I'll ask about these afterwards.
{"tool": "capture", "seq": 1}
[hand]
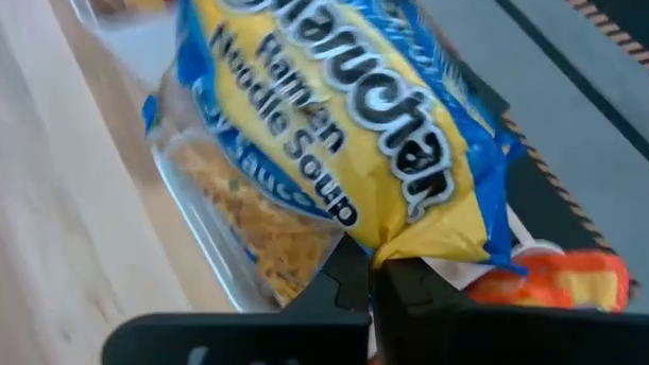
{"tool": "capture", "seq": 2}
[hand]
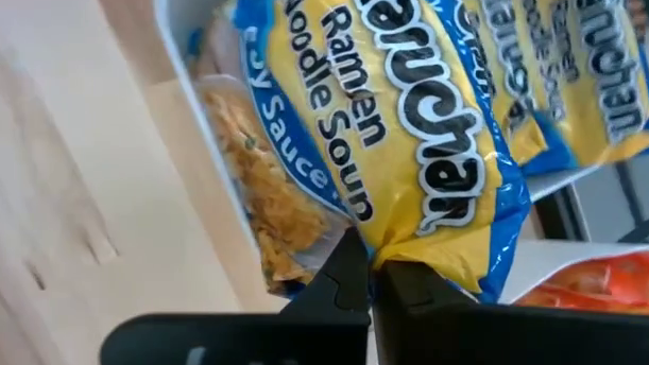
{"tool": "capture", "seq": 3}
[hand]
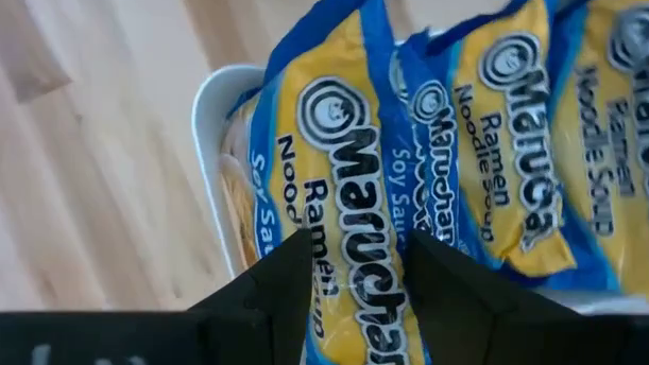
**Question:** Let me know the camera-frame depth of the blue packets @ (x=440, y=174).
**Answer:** 0.112 m.

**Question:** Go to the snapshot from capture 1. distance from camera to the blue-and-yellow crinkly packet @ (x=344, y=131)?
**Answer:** 0.090 m.

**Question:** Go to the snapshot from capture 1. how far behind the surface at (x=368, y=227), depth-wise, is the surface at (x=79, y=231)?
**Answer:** 0.177 m.

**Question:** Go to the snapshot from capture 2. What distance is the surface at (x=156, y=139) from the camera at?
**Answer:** 0.189 m.

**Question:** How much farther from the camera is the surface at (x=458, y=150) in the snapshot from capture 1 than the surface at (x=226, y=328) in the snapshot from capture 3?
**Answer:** 0.046 m.

